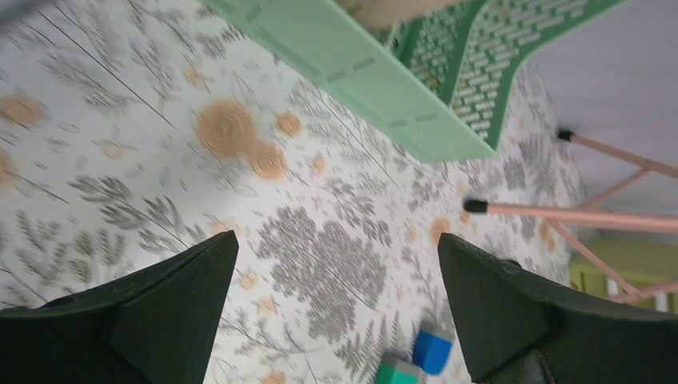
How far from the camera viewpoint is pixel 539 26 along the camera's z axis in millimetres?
352

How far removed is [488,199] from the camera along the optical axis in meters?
0.49

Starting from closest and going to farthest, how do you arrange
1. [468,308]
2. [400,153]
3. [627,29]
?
[468,308], [400,153], [627,29]

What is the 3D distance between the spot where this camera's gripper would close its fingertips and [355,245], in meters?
0.20

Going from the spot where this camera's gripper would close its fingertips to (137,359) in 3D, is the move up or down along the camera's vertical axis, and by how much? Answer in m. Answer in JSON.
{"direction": "down", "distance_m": 0.018}

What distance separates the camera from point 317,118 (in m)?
0.32

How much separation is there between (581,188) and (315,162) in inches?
25.27

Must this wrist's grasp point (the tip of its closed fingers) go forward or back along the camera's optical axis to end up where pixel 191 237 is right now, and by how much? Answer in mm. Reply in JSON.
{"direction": "forward", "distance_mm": 102}

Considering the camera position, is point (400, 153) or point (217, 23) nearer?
point (217, 23)

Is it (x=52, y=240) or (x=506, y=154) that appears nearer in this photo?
(x=52, y=240)

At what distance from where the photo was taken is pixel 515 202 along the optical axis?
0.53m

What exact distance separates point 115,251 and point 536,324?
0.794 feet

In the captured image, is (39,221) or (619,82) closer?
(39,221)

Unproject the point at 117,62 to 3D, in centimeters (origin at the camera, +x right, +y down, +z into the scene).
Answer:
(-14.7, -8.7, 22.3)

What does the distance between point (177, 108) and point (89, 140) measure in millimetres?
58

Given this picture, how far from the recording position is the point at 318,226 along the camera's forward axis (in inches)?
12.49

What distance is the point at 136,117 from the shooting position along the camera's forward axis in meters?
0.23

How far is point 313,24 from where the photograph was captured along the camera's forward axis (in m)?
0.23

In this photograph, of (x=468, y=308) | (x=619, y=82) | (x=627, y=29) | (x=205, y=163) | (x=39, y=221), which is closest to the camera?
(x=468, y=308)

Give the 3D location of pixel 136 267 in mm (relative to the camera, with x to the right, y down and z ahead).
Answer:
(-138, 49, 231)

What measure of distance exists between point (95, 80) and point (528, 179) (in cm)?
57.6

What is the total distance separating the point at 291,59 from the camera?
28.5cm

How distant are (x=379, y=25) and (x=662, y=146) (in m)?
0.58

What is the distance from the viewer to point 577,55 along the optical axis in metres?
0.53

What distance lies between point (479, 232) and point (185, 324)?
0.44 metres

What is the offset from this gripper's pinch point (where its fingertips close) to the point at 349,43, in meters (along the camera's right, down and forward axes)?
(0.009, -0.124, 0.088)

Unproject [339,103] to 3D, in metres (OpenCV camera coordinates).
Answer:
(-0.001, -0.088, 0.329)
